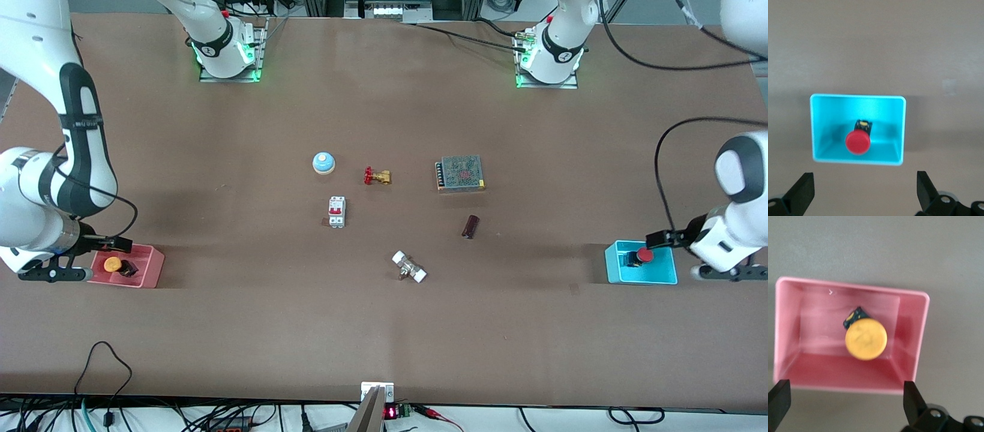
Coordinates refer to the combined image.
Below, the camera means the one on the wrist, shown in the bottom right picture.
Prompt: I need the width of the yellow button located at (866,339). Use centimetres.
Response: 3.7

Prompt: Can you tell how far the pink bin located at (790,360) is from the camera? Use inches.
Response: 8.9

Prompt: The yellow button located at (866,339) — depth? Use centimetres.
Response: 17.3

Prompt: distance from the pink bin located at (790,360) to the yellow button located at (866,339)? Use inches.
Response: 4.2

